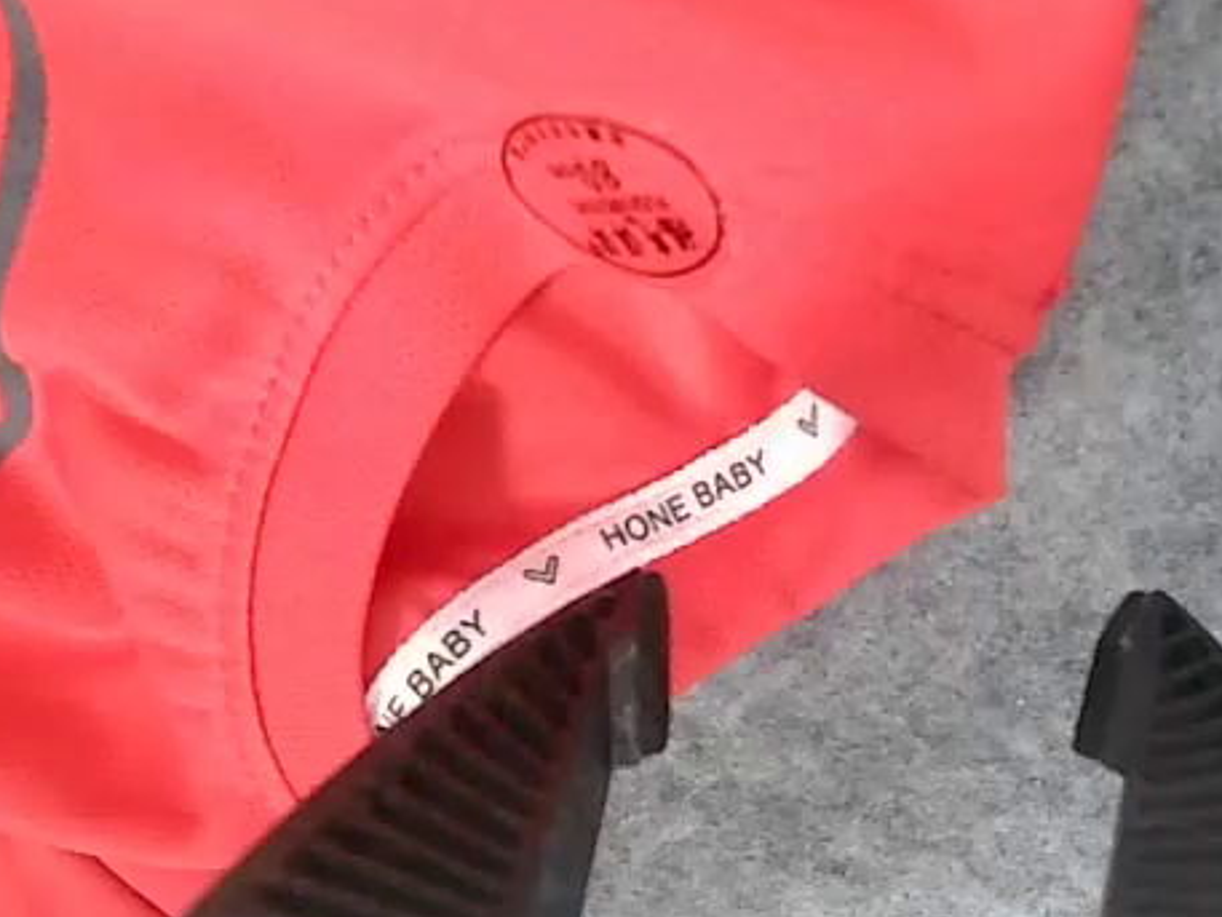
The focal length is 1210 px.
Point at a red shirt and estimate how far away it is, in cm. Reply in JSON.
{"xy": [271, 70], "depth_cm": 14.1}
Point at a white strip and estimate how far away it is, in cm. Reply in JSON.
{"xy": [795, 442], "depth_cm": 16.0}
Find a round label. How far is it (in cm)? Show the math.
Location: (597, 177)
Edge pixels: (508, 133), (717, 247)
Span in pixels = √((717 - 508)² + (247 - 133)²) = 238 px
Real span ≈ 2.8 cm
Distance = focal length × real span / span in pixels = 1210 × 2.8 / 238 = 14.2 cm
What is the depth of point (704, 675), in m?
0.180
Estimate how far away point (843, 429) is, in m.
0.158
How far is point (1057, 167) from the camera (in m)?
0.140
